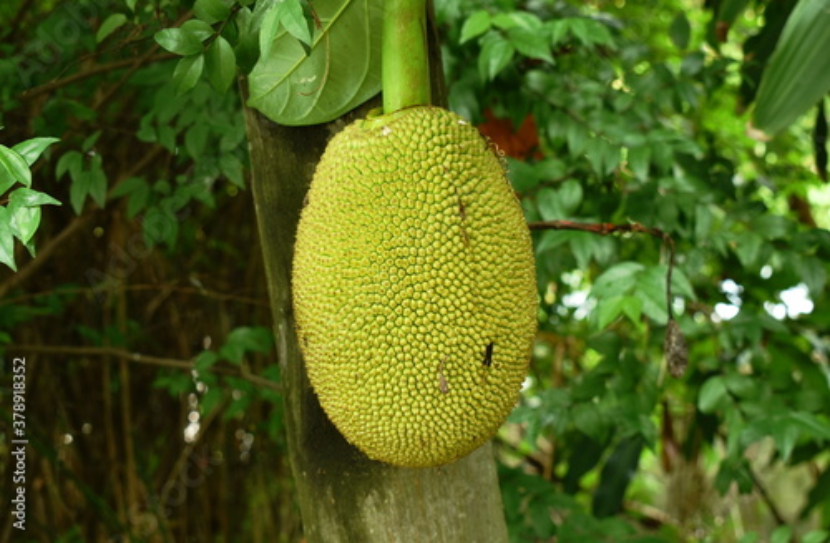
Input: Tell me the distance from the viewpoint to the green leaf at pixel (219, 63).
A. 16.0 in B. 27.7 in C. 47.7 in D. 82.4 in
Output: C
Input: Judging from the image, how far is point (342, 205) from the thin twig at pixel (88, 75)?
A. 21.9 in B. 10.8 in
Output: A
Input: Estimate depth: point (777, 113).
A. 100.3 in B. 55.6 in
Output: B
Input: How far away does the jackfruit at pixel (415, 286) sit from the point where this was shot?
A. 66.3 in B. 31.2 in C. 45.5 in D. 21.4 in
Output: C
Input: the thin twig at pixel (88, 75) further from lens than the tree branch at pixel (143, 359)
A. Yes B. No
Output: B
